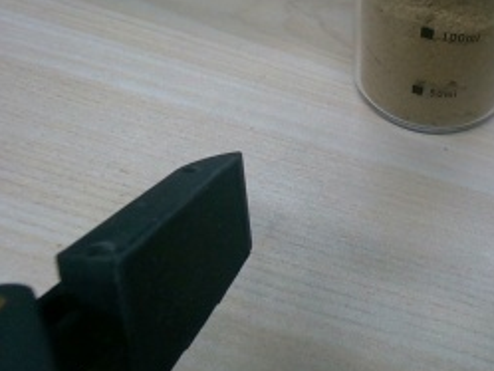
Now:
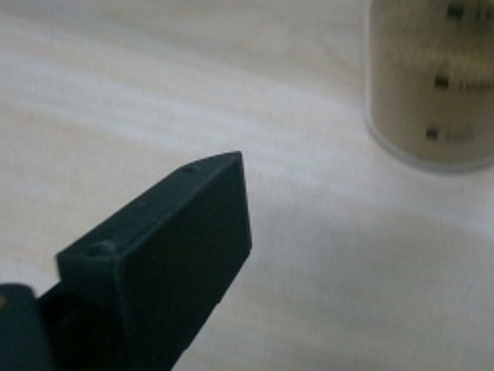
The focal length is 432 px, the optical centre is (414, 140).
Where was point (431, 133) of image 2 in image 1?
[417, 90]
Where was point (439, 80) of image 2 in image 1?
[424, 32]
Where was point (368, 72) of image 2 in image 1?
[358, 31]
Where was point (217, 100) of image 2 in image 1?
[212, 61]
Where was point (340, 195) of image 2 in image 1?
[328, 148]
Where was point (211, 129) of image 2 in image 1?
[206, 87]
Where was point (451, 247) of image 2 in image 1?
[433, 197]
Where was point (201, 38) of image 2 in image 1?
[199, 7]
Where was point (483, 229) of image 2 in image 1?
[464, 183]
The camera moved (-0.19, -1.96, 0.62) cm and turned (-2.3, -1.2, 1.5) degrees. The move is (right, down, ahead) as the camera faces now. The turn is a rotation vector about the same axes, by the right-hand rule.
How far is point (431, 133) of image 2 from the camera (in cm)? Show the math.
Same point in image 1: (417, 90)
Lens distortion: small
Corrected for the turn = (417, 90) rotated by (2.3, 1.2, -1.5) degrees = (425, 72)
Shift in y = 72 - 133 = -61 px
Pixels from centre = 72 - 140 = -68 px
Depth = (focal length * move down - pixels from centre * move ahead) / shift = (432 * (-1.96) - (-68) * 0.62) / (-61) = (-846.72 - (-42.16)) / (-61) = -804.56 / (-61) = 13.2 cm
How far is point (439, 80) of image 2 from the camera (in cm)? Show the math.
Same point in image 1: (424, 32)
Lens distortion: small
Corrected for the turn = (424, 32) rotated by (2.3, 1.2, -1.5) degrees = (430, 13)
Shift in y = 13 - 80 = -67 px
Pixels from centre = 13 - 140 = -127 px
Depth = (focal length * move down - pixels from centre * move ahead) / shift = (432 * (-1.96) - (-127) * 0.62) / (-67) = (-846.72 - (-78.74)) / (-67) = -767.98 / (-67) = 11.5 cm
